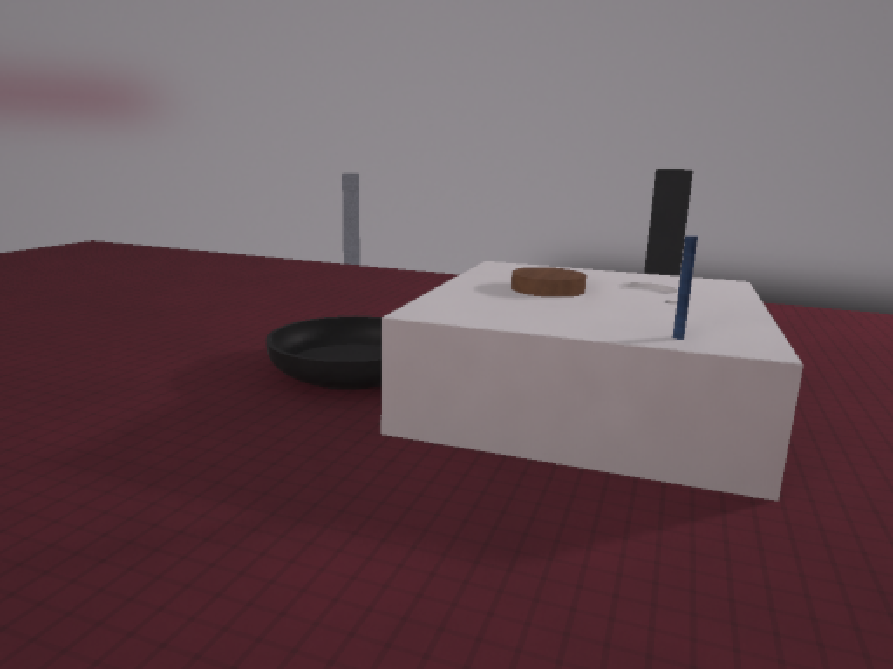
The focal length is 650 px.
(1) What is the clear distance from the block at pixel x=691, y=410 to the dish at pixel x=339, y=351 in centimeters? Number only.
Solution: 0.4
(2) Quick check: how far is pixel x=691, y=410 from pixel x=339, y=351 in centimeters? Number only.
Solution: 23.8
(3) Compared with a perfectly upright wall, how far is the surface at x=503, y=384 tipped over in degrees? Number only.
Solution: 0
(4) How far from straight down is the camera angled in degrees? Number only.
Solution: 74
